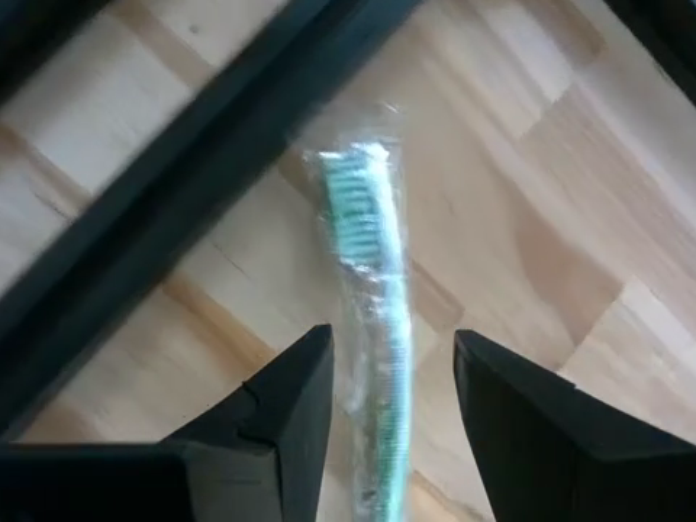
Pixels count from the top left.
How do point (34,340) and point (419,251) compare, which is closer to the camera?
Answer: point (34,340)
How far away from the viewer does point (689,32) sit? No need to be exact.
Answer: 13 cm
Estimate how far from the lens point (138,276) is. No need to be exact.
Answer: 10 cm
Tell me how much more distant point (653,316) is than point (38,290). No need to be exact.
Answer: 4 cm
What depth does the camera see the wrapped green brush at (371,313) at? No need to be exact.
Answer: 12 cm
